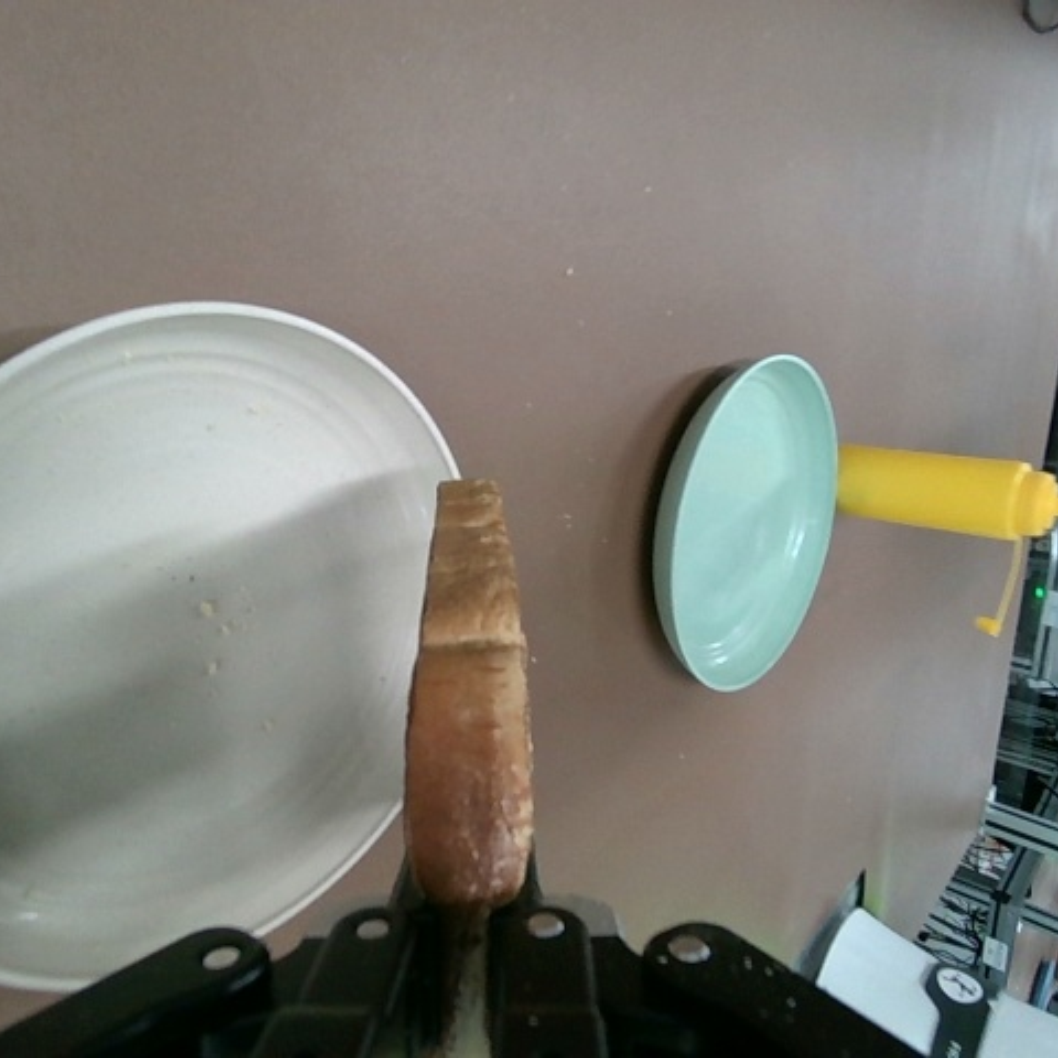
Using the bread seen at (468, 810) as the anchor, which vertical direction in the image is the mint-green plate seen at (752, 474)? Answer up or down.
Up

For the bread seen at (468, 810) to reach the mint-green plate seen at (752, 474), which depth direction relative to the camera is needed: farther or closer?
Farther

Which direction, right or left, would a robot push the bread seen at (468, 810) to get it to the mint-green plate seen at (752, 474)?
Right

Does the bread seen at (468, 810) measure less than 4 centimetres in width? (yes/no)
Yes

